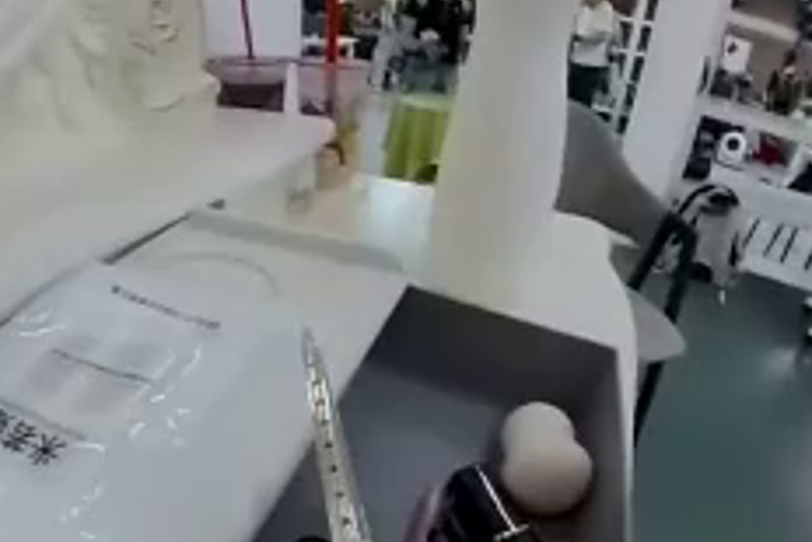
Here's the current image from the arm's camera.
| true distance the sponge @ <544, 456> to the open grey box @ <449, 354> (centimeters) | 9 |
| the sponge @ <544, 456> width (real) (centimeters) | 4 |
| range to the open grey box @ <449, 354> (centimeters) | 30 |
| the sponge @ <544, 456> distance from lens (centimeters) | 22 |
